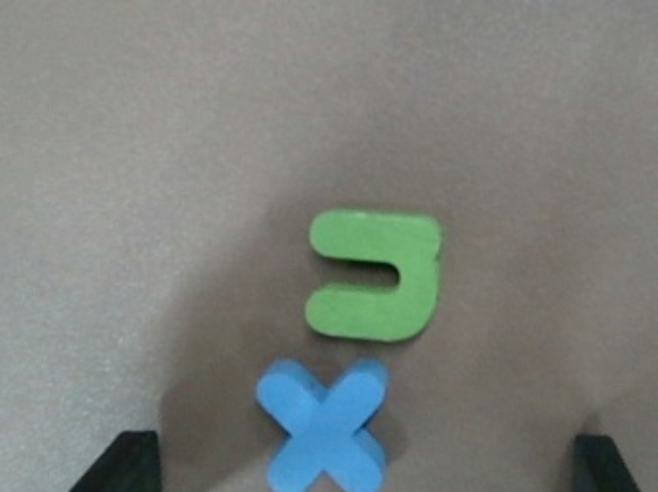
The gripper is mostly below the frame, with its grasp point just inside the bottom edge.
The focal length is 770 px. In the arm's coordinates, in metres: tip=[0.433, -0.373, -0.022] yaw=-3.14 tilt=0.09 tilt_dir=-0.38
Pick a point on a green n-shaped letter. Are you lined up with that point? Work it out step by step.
Green n-shaped letter: at (400, 240)
Spot straight below the gripper: (365, 483)
Offset right in the picture: about 0.011 m
Offset up in the picture: about 0.056 m
Picture right, in the arm's axes = (cos(yaw), sin(yaw)) = (cos(-3.14), sin(-3.14)) = (-1.000, -0.002)
Picture up, in the arm's axes = (-sin(yaw), cos(yaw)) = (0.002, -1.000)
Move = offset right * picture right + offset up * picture up = 0.011 * (-1.000, -0.002) + 0.056 * (0.002, -1.000) = (-0.011, -0.056) m
New position = tip + move = (0.433, -0.373) + (-0.011, -0.056) = (0.422, -0.429) m
Length of the move = sqrt((-0.011)^2 + (-0.056)^2) = 0.057 m
Lined up (within 0.02 m)? 0.057 >= 0.02, so no
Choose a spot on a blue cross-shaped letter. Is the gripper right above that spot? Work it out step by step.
Blue cross-shaped letter: at (325, 421)
Spot straight below the gripper: (365, 483)
Offset right in the picture: about -0.004 m
Offset up in the picture: about 0.021 m
Picture right, in the arm's axes = (cos(yaw), sin(yaw)) = (cos(-3.14), sin(-3.14)) = (-1.000, -0.002)
Picture up, in the arm's axes = (-sin(yaw), cos(yaw)) = (0.002, -1.000)
Move = offset right * picture right + offset up * picture up = -0.004 * (-1.000, -0.002) + 0.021 * (0.002, -1.000) = (0.004, -0.021) m
New position = tip + move = (0.433, -0.373) + (0.004, -0.021) = (0.437, -0.394) m
Length of the move = sqrt(0.004^2 + (-0.021)^2) = 0.021 m
Lined up (within 0.02 m)? 0.021 >= 0.02, so no
